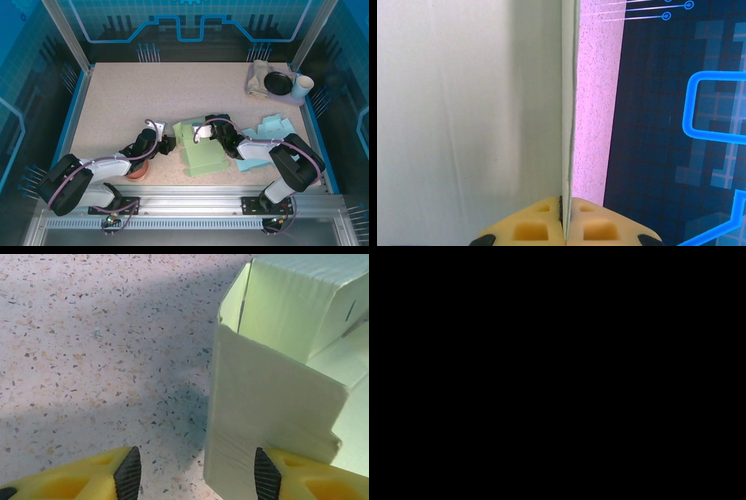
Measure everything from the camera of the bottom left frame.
To line the gripper up with the pale green paper box at 278,396, it needs to move 23 mm right.
